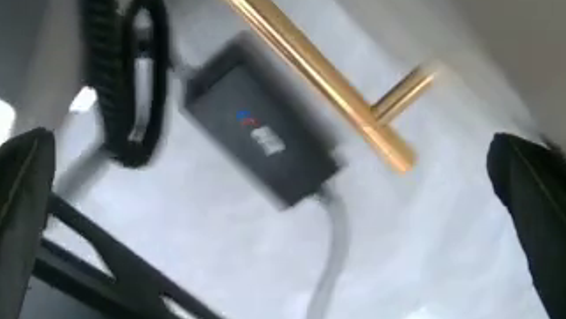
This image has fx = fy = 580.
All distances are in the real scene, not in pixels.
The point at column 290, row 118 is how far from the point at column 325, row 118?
5.2 centimeters
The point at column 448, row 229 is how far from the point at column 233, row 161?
33.1 centimeters
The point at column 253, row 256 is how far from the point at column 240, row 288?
7.2 centimeters
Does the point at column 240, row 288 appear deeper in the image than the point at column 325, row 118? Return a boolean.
true
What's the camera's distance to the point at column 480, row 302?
94.7 centimeters
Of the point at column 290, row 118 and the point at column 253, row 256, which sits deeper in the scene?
the point at column 253, row 256
